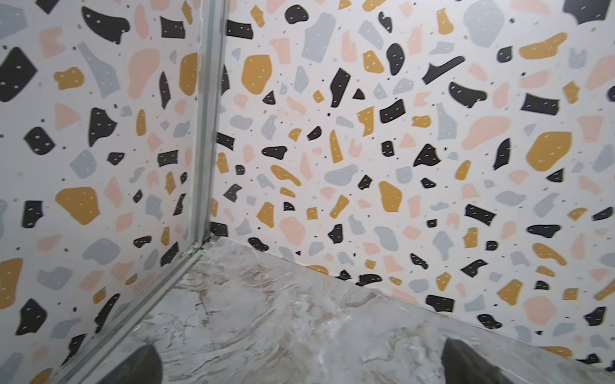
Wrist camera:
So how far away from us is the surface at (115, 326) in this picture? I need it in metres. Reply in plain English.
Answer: 0.411m.
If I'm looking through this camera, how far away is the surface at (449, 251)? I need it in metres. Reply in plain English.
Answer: 0.556m.
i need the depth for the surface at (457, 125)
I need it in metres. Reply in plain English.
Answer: About 0.484m from the camera.
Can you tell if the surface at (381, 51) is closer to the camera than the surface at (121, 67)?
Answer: No.
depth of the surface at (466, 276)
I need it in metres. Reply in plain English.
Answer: It's 0.565m away.
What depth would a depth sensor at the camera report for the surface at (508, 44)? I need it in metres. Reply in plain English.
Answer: Depth: 0.438m.
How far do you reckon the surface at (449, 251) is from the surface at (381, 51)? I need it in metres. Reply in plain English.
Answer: The distance is about 0.367m.
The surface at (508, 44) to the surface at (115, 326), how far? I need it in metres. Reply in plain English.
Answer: That's roughly 0.705m.
